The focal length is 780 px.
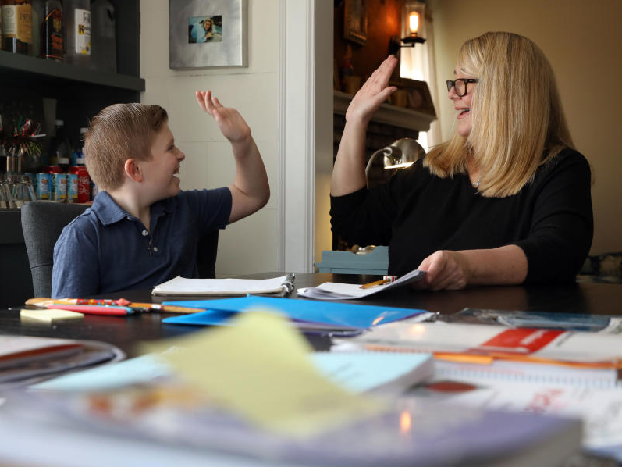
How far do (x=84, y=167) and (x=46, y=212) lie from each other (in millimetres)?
1160

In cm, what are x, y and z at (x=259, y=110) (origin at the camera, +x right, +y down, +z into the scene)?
(-19, -45, 285)

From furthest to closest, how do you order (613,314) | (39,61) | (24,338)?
(39,61), (613,314), (24,338)

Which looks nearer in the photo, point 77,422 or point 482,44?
point 77,422

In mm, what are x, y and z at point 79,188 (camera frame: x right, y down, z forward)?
(-827, -161, 2807)

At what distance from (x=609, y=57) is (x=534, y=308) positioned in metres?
5.45

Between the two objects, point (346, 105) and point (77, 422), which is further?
point (346, 105)

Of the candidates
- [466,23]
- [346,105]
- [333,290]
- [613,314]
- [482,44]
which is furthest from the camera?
[466,23]

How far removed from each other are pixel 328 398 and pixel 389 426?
4 centimetres

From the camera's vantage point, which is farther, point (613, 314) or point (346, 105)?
point (346, 105)

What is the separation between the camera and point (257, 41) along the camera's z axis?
285 centimetres

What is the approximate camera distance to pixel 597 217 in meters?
6.07

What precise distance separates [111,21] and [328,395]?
2959 mm

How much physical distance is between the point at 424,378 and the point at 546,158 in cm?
140

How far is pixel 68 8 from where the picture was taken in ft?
9.33

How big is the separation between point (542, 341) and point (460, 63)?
1.44 m

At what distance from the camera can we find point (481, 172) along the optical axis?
1876mm

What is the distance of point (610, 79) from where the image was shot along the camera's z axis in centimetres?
593

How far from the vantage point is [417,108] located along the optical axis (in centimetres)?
557

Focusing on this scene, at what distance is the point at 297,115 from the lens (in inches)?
111

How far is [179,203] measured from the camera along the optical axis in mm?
1985

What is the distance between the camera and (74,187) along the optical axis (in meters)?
2.78

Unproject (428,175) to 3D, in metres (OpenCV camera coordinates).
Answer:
(0.30, -0.15, 1.98)
